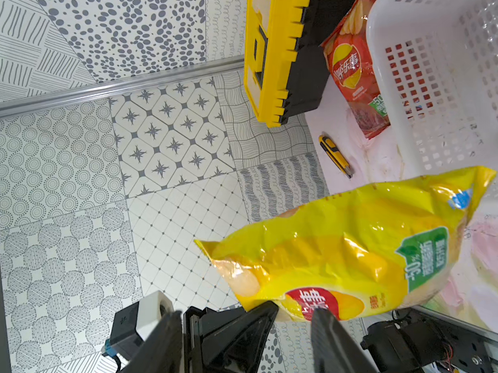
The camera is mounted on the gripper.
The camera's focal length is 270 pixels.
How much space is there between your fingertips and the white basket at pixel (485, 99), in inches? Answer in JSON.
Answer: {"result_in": 16.4}
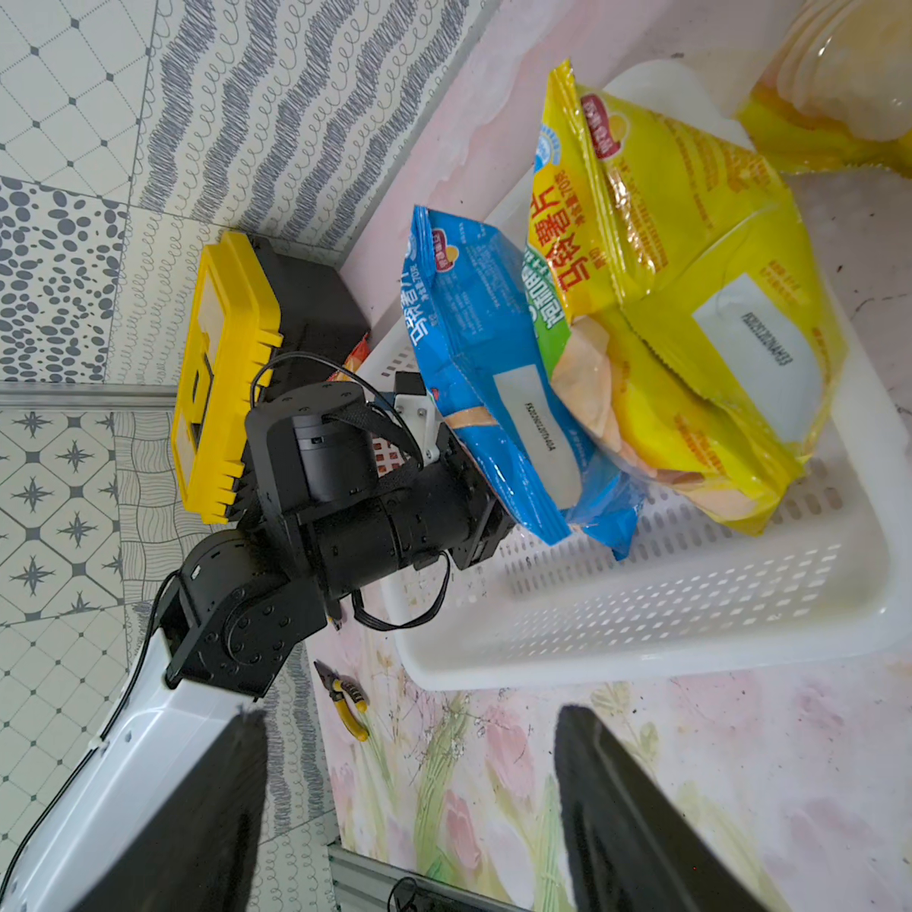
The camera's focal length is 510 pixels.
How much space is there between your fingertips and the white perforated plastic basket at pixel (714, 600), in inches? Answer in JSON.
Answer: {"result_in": 9.5}
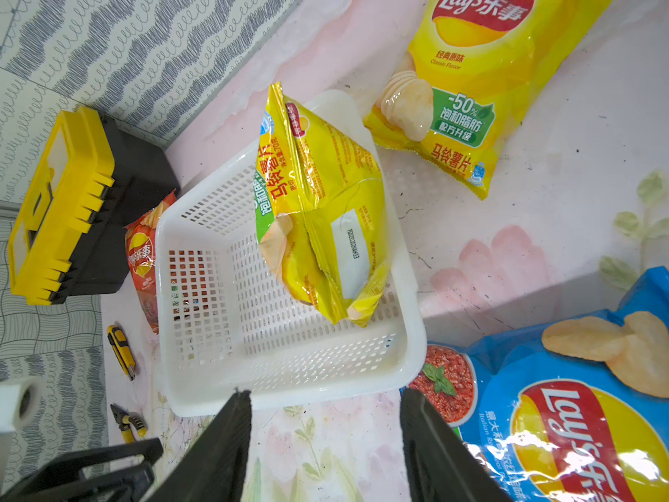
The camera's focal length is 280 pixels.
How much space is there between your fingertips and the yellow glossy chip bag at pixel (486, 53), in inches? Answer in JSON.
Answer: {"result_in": 11.4}
